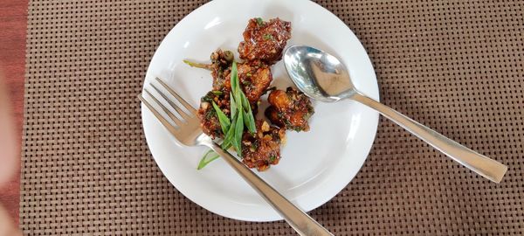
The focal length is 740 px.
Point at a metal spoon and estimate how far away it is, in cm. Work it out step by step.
Pixel: (340, 86)
Endpoints: (284, 56), (502, 175)
Size in the image = sqrt((502 - 284)^2 + (175 - 56)^2) = 248 px
Actual size ≈ 19.8 cm
Depth = focal length * actual size / size in the image = 740 * 19.8 / 248 = 59.1 cm
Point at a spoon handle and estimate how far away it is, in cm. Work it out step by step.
Pixel: (440, 142)
Endpoints: (353, 95), (503, 176)
Size in the image = sqrt((503 - 353)^2 + (176 - 95)^2) = 170 px
Actual size ≈ 12.7 cm
Depth = focal length * actual size / size in the image = 740 * 12.7 / 170 = 55.3 cm
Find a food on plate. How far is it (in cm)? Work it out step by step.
Pixel: (245, 97)
Endpoints: (245, 163), (258, 18)
Size in the image = sqrt((258 - 245)^2 + (163 - 18)^2) = 146 px
Actual size ≈ 11.1 cm
Depth = focal length * actual size / size in the image = 740 * 11.1 / 146 = 56.3 cm
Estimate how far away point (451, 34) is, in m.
0.62
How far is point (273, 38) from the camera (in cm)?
55.9
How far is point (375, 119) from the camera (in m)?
0.59
